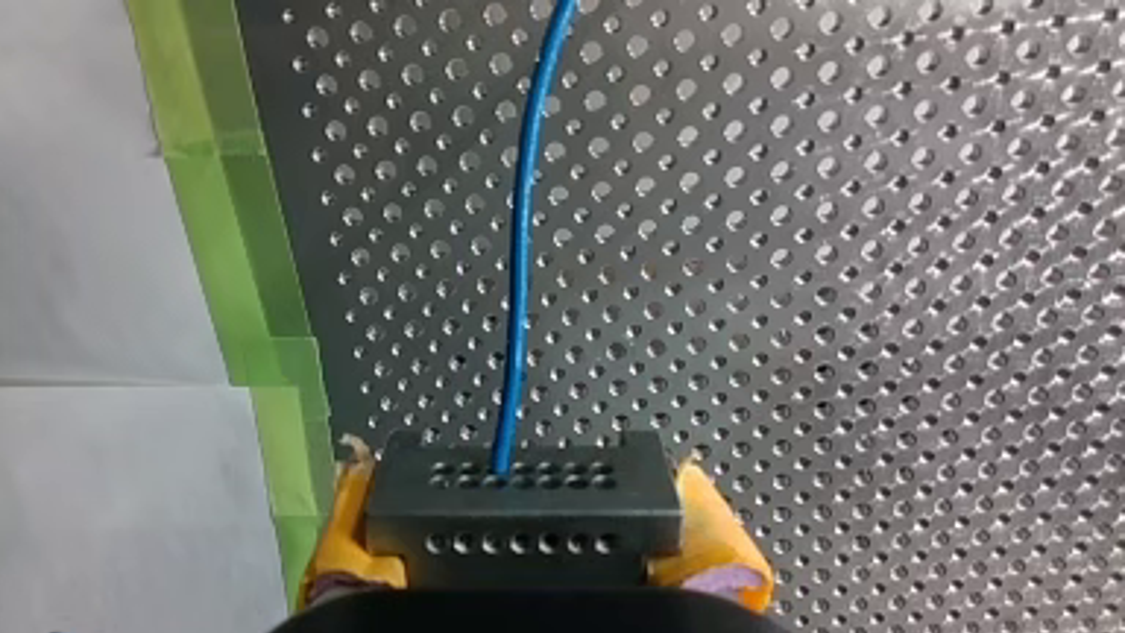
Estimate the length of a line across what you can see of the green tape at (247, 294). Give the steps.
True size ≈ 4.7 cm
Edge pixels: (210, 304), (296, 283)
Size in the image = √((296 - 210)² + (304 - 283)²) = 89 px
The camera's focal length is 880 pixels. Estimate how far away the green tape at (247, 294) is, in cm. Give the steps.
Depth = focal length · true size / size in the image = 880 · 4.7 / 89 = 46.5 cm
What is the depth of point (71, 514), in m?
0.525
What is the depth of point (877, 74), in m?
0.380
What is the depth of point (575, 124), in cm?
40.2
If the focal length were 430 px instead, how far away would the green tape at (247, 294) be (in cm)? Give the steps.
Depth = focal length · true size / size in the image = 430 · 4.7 / 89 = 22.7 cm
